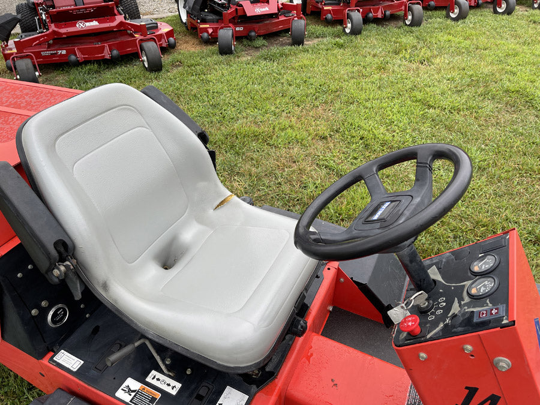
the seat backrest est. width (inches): 17.5
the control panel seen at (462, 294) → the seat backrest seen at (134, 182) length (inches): 30.2
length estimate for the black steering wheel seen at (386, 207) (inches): 14.0
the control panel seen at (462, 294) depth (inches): 43.8
